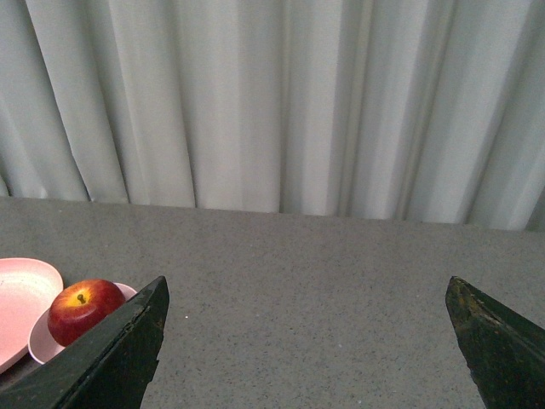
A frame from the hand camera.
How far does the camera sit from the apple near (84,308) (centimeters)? 34.6 centimetres
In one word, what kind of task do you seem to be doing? Manipulation
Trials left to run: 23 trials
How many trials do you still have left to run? I have 23 trials left to run.
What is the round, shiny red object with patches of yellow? It looks like an apple.
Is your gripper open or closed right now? It is wide open.
